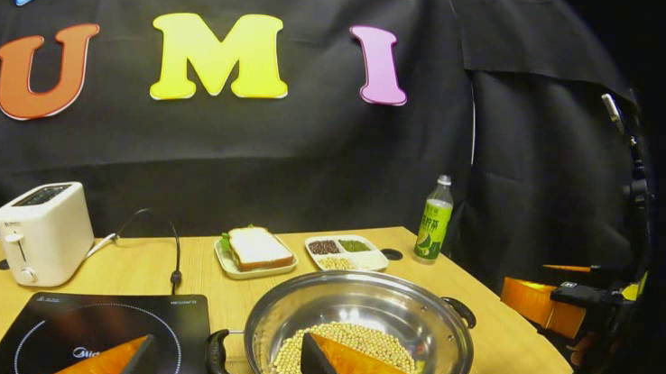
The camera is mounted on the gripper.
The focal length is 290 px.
Operator: Work out how much farther the spot at pixel (285, 64) lies from the camera than the spot at pixel (16, 278) does. Answer in centimetres.
Robot: 47.3 cm
Operator: In this image, is the spot at pixel (250, 258) over 20 cm away from the camera? Reply YES or NO.
Robot: YES
Operator: Depth reading at the spot at pixel (229, 81)? Answer in centimetres.
Robot: 65.4 cm
Operator: Work out how far the spot at pixel (394, 31) is from the camera's viewpoint. Answer in centimetres.
Robot: 80.4 cm
Operator: what is distance of the spot at pixel (46, 182) to the camera
Answer in centimetres.
Robot: 43.8 cm
Operator: Quick one: depth of the spot at pixel (37, 279)? Answer in centimetres.
Robot: 25.3 cm
Operator: Calculate the distance from the spot at pixel (37, 279) to the spot at pixel (16, 278). Answer in centimetres.
Robot: 5.1 cm
